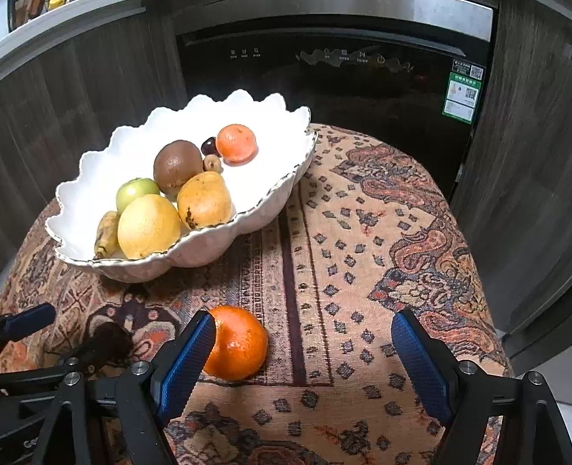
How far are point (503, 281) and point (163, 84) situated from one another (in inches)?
34.51

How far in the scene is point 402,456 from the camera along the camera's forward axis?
9.8 centimetres

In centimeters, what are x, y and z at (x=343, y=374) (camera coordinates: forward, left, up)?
(14.2, -3.4, -8.6)

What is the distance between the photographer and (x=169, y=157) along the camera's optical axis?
244mm

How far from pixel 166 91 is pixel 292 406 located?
672mm

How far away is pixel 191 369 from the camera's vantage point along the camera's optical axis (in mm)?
86

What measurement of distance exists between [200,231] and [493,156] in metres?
0.389

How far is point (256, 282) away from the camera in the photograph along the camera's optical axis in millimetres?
198

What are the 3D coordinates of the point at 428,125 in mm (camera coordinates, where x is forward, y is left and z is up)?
(322, -203, 157)

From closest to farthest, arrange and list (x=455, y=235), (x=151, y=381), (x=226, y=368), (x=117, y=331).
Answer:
1. (x=151, y=381)
2. (x=226, y=368)
3. (x=117, y=331)
4. (x=455, y=235)

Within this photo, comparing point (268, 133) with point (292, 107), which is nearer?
point (268, 133)

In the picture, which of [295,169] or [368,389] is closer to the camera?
[368,389]

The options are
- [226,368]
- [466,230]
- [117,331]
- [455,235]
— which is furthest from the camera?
[466,230]

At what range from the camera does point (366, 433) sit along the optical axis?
113mm

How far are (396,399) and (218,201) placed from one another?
0.624 feet

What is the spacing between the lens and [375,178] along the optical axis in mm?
270

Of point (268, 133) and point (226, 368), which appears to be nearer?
point (226, 368)

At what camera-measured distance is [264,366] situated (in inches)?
5.97

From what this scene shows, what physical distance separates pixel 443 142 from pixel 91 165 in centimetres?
48.1

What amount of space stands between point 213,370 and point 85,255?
0.496 ft

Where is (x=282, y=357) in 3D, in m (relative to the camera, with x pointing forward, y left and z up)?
(0.155, 0.003, -0.079)

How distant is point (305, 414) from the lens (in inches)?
5.02

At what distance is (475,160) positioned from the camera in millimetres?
309
